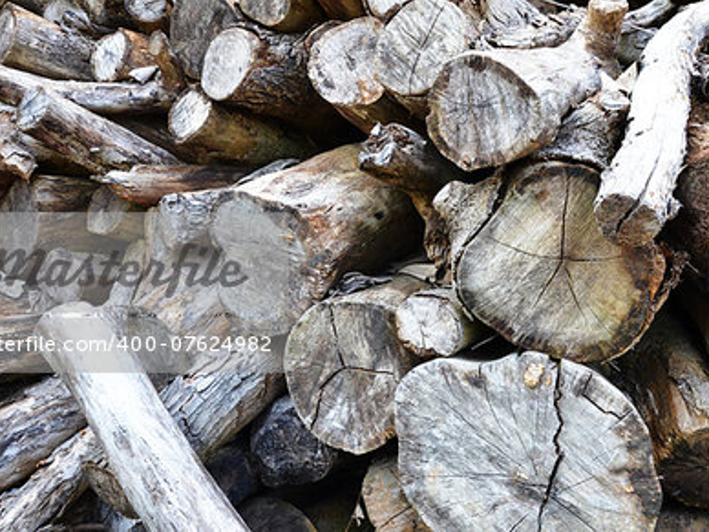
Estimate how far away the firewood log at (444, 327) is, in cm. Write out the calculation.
Endpoints: (396, 328), (483, 329)
Actual size: about 24.7 cm
Size in pixels = sqrt((483 - 396)^2 + (329 - 328)^2) = 87 px
Focal length: about 690 px
Distance = focal length * actual size / size in pixels = 690 * 24.7 / 87 = 195.9 cm
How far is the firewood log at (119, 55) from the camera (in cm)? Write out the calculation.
Endpoints: (91, 69), (149, 42)
Actual size: about 32.5 cm
Size in pixels = sqrt((149 - 91)^2 + (69 - 42)^2) = 64 px
Distance = focal length * actual size / size in pixels = 690 * 32.5 / 64 = 350.4 cm
